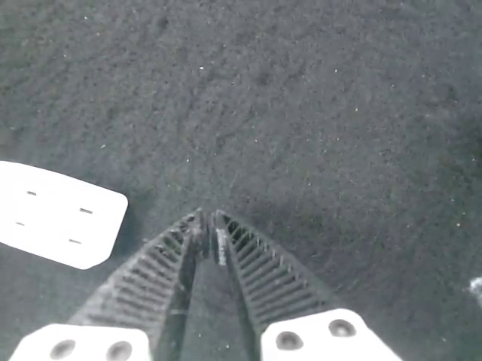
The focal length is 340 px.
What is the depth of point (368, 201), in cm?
14.6
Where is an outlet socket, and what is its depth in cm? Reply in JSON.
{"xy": [56, 214], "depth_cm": 12.8}
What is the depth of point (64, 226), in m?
0.129
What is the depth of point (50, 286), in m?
0.142
